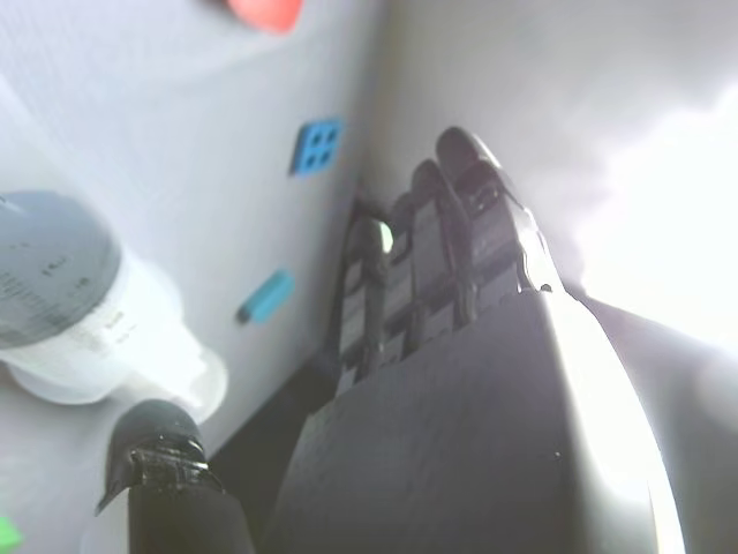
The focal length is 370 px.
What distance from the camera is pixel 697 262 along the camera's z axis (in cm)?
33.5

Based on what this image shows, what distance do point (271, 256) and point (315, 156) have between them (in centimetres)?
10.5

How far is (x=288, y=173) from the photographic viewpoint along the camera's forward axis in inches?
11.70

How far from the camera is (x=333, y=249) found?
49.2 cm

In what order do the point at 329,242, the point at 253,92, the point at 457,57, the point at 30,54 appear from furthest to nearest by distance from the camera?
the point at 329,242, the point at 457,57, the point at 253,92, the point at 30,54

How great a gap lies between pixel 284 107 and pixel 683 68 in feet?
0.950

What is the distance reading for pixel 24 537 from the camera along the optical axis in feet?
0.922

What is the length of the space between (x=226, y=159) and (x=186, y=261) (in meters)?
0.076

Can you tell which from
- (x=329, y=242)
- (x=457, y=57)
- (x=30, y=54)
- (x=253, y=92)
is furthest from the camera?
(x=329, y=242)

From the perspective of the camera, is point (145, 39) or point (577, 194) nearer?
point (145, 39)

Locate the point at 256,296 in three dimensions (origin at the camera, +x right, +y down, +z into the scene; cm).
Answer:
(-13.5, 0.9, 37.7)

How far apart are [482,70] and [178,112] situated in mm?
249

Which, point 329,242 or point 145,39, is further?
point 329,242

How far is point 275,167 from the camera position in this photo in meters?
0.277

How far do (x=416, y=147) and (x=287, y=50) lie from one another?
7.75 inches

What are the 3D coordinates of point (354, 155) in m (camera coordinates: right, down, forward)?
(-0.036, -0.133, 0.376)

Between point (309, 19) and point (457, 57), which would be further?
point (457, 57)

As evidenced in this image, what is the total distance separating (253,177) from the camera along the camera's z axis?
0.860 feet

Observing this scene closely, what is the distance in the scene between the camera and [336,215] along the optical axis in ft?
1.399

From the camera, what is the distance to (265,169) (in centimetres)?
26.7

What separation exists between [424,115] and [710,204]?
0.262m

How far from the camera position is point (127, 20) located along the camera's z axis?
13.8cm

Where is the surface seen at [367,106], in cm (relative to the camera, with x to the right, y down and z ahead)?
(-2.1, -16.4, 33.9)
